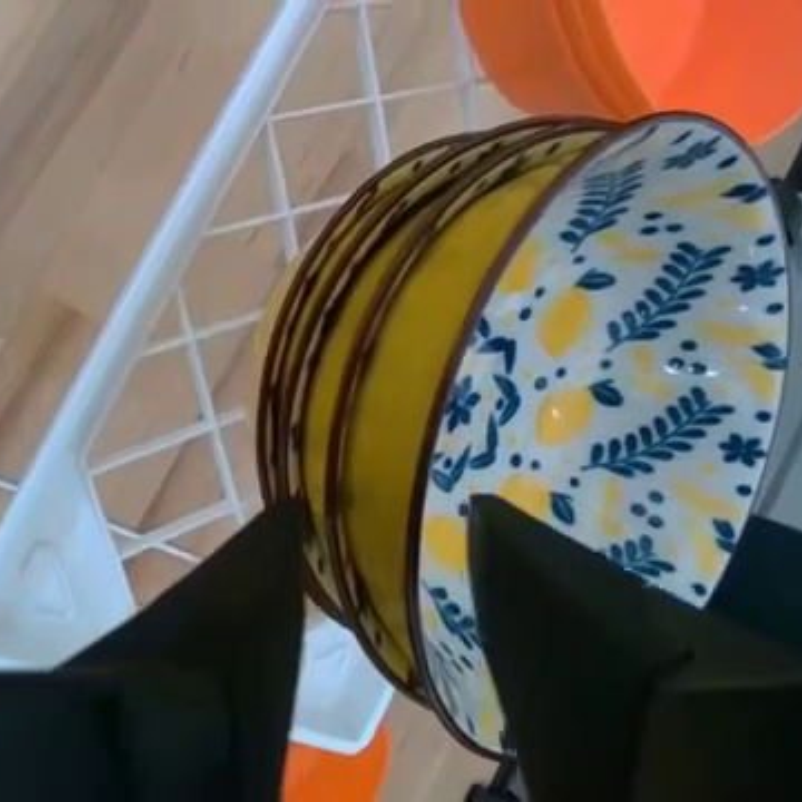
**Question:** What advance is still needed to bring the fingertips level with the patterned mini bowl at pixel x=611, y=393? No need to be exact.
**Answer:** 8 centimetres

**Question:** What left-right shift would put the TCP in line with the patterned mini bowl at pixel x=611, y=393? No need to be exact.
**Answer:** 6 centimetres to the right

